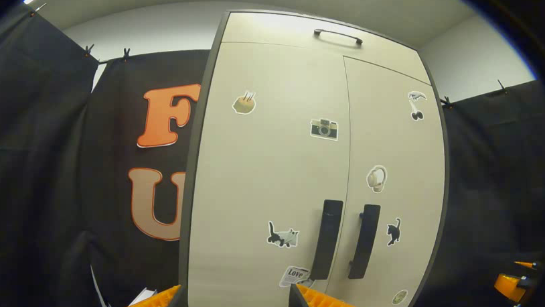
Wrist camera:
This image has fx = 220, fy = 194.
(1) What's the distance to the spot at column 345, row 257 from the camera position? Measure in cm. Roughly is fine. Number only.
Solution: 33
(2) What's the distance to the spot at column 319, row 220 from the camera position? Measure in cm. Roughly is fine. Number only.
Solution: 34
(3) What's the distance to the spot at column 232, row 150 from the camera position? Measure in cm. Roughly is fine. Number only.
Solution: 34
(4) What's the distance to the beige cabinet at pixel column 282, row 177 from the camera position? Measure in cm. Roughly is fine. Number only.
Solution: 34
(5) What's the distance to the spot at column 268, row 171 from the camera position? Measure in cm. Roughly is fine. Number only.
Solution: 34
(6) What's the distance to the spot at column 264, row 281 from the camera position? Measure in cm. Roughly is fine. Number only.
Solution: 30
